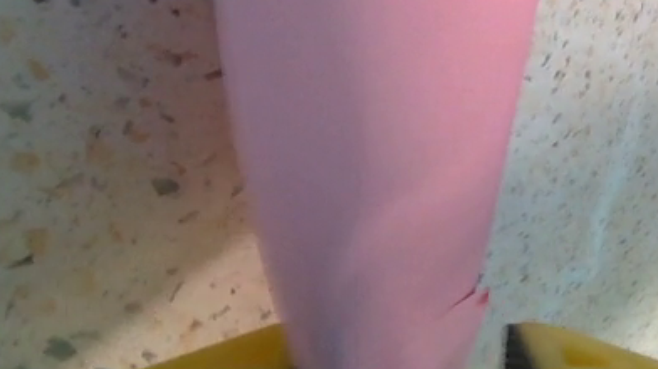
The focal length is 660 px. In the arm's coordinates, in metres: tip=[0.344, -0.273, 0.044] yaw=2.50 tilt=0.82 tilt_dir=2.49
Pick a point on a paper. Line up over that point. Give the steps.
Paper: at (375, 44)
Going straight down, the gripper lands at: (300, 264)
Error right in the image ≈ 0.021 m
Error up in the image ≈ 0.033 m
Image right, in the arm's axes = (cos(yaw), sin(yaw)) = (cos(2.50), sin(2.50)) = (-0.801, 0.598)
Image up, in the arm's axes = (-sin(yaw), cos(yaw)) = (-0.598, -0.801)
Move = error right × image right + error up × image up = 0.021 × (-0.801, 0.598) + 0.033 × (-0.598, -0.801) = (-0.037, -0.014) m
Target = tip + move = (0.344, -0.273) + (-0.037, -0.014) = (0.307, -0.287) m
Length of the move = √((-0.037)² + (-0.014)²) = 0.040 m
Lined up before the move (within 0.02 m)? 0.040 ≥ 0.02, so no
